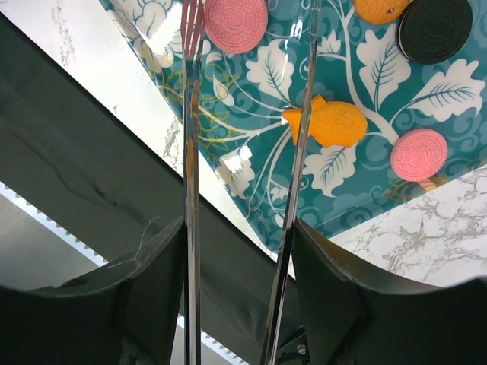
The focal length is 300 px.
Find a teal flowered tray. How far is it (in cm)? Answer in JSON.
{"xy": [351, 185], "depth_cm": 25.8}
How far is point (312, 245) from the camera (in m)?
0.104
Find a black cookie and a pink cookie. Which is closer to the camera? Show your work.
Black cookie: at (435, 26), depth ≈ 19.8 cm
Pink cookie: at (420, 152), depth ≈ 23.9 cm
Depths: 19.8 < 23.9
Closer: black cookie
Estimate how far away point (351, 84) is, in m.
0.225
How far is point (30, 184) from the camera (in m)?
0.260
